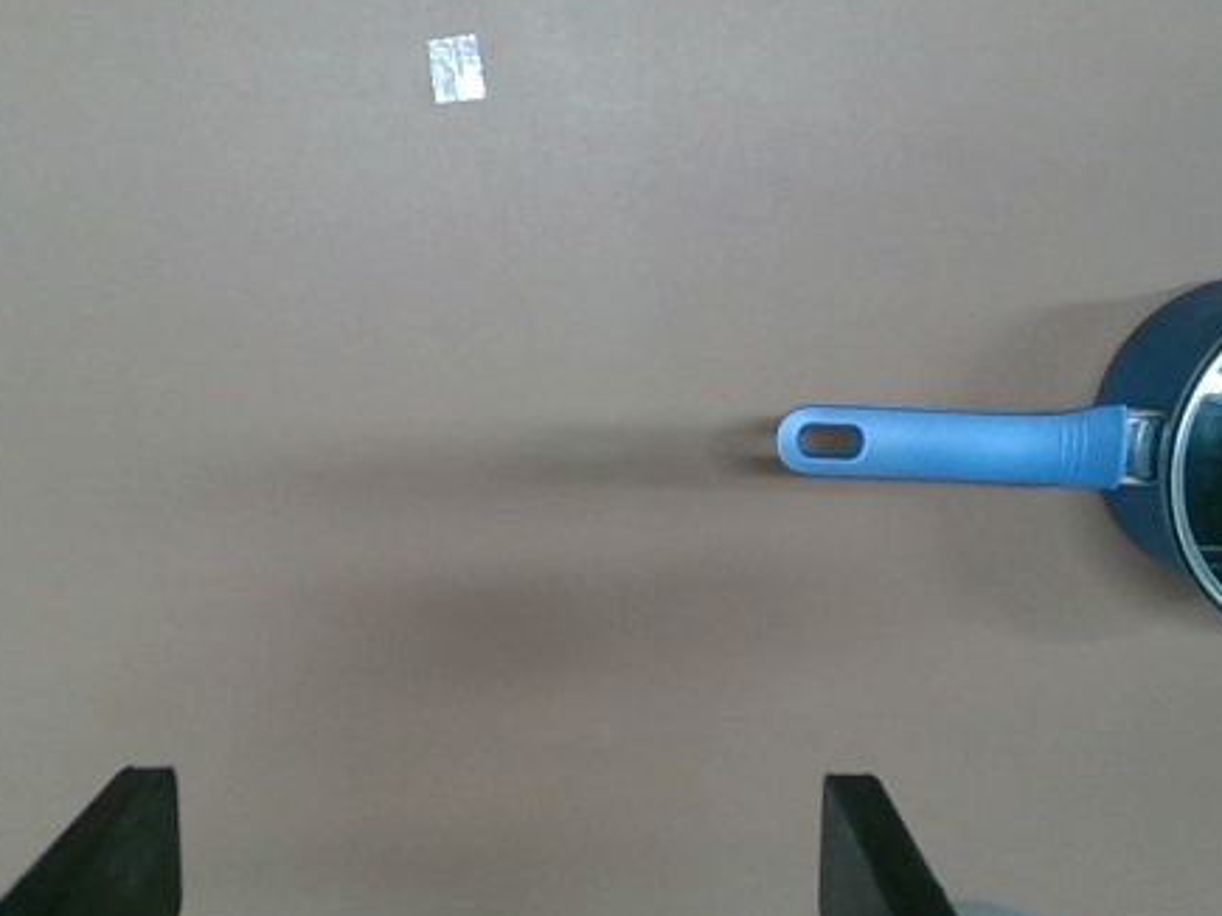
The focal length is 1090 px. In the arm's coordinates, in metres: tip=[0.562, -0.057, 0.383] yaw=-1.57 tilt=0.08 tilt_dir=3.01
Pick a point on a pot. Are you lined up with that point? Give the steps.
Pot: pixel (1184, 372)
Where the gripper would land: (561, 377)
Error right in the picture ~ 0.275 m
Error up in the picture ~ 0.009 m
Picture right, in the arm's axes = (cos(yaw), sin(yaw)) = (cos(-1.57), sin(-1.57)) = (0.001, -1.000)
Picture up, in the arm's axes = (-sin(yaw), cos(yaw)) = (1.000, 0.001)
Move = error right * picture right + error up * picture up = 0.275 * (0.001, -1.000) + 0.009 * (1.000, 0.001) = (0.009, -0.275) m
Goal = tip + move = (0.562, -0.057) + (0.009, -0.275) = (0.571, -0.332) m
Length of the move = sqrt(0.009**2 + (-0.275)**2) = 0.275 m
Lined up (within 0.02 m)? 0.275 >= 0.02, so no
